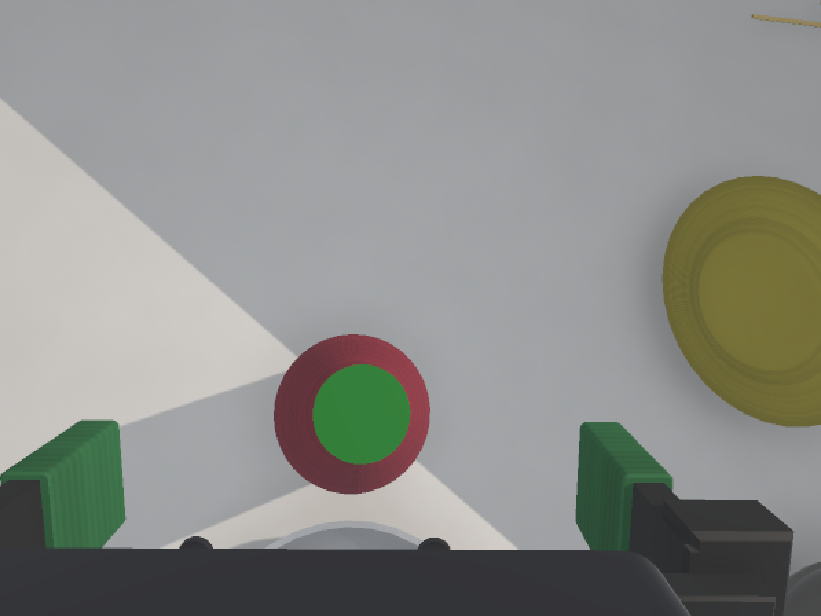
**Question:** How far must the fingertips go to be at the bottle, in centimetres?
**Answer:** 4.0 centimeters

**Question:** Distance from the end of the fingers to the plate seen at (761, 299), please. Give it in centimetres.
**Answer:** 32.6 centimeters

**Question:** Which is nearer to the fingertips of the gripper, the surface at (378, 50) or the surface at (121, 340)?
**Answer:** the surface at (121, 340)

